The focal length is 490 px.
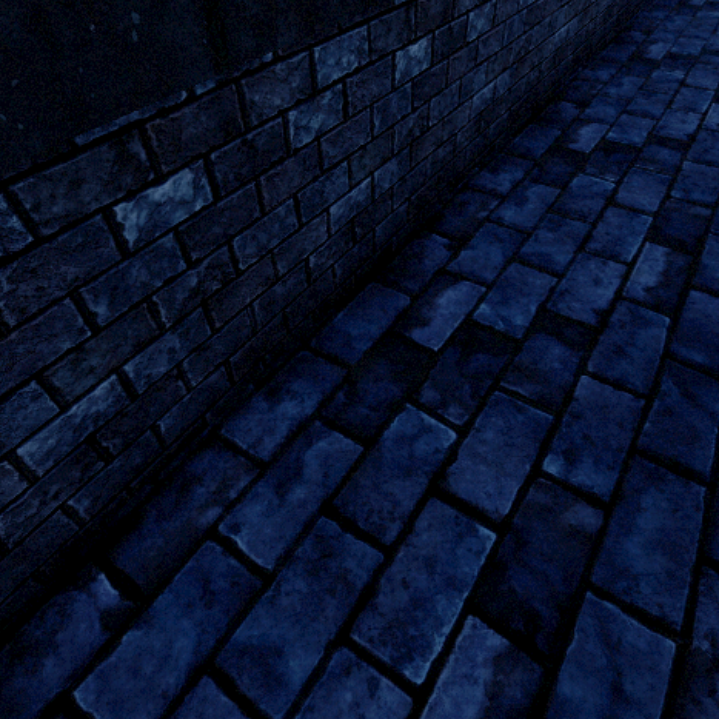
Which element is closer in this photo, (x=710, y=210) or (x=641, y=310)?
(x=641, y=310)

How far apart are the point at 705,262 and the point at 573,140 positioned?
1412 mm

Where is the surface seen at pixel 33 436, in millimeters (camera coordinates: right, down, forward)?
(-853, 194, 1324)

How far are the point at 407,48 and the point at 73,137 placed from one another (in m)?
1.44

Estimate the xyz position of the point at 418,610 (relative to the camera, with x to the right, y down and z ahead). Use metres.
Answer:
(0.17, 0.72, 1.51)

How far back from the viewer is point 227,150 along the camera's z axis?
4.61 ft

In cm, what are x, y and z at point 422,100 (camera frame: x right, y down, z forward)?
(30, -122, 220)

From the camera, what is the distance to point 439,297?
7.77 feet

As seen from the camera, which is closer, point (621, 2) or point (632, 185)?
point (632, 185)

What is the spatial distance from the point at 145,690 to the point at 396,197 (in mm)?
2098

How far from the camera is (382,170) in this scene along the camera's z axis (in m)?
2.17

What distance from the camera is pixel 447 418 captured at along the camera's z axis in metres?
1.95

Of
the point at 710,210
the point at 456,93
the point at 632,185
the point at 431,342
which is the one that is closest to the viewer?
the point at 431,342

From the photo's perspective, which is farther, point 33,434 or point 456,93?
point 456,93

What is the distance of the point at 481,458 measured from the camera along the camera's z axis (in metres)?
1.82

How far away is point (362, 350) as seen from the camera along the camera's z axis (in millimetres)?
2165

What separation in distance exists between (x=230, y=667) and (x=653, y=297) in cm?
227

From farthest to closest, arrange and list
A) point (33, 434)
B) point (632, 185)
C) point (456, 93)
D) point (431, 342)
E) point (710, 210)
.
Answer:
point (632, 185), point (710, 210), point (456, 93), point (431, 342), point (33, 434)

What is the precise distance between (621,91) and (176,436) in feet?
13.9

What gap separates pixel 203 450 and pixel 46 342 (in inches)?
31.3

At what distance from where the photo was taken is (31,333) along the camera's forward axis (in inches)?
46.7

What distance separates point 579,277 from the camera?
2.41 m

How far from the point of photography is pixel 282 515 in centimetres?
170
